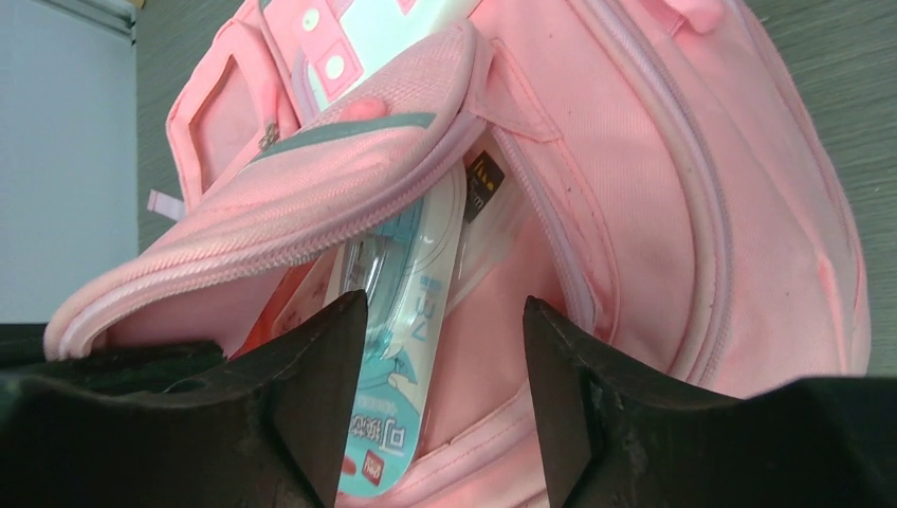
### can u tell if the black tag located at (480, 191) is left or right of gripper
Right.

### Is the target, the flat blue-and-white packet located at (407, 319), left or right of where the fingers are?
Left.

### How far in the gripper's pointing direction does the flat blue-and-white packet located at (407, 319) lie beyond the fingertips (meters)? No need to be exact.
0.02 m.

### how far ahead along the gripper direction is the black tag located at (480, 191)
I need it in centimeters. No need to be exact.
5 cm.

